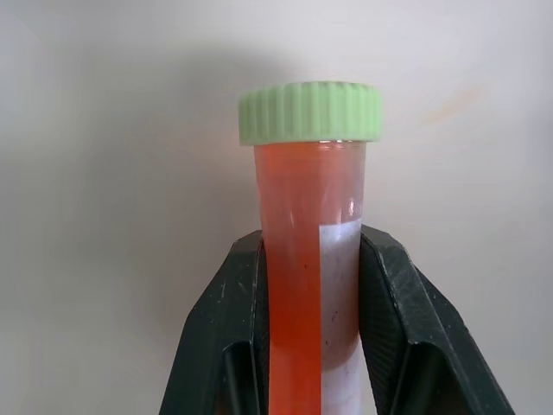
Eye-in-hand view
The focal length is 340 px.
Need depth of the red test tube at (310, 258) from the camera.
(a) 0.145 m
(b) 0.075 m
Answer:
b
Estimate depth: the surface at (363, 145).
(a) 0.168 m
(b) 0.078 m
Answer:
b
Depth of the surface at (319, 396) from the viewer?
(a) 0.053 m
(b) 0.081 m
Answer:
b
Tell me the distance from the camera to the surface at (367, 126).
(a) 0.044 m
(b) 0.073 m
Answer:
b
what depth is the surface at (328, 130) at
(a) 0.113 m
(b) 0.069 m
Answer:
b
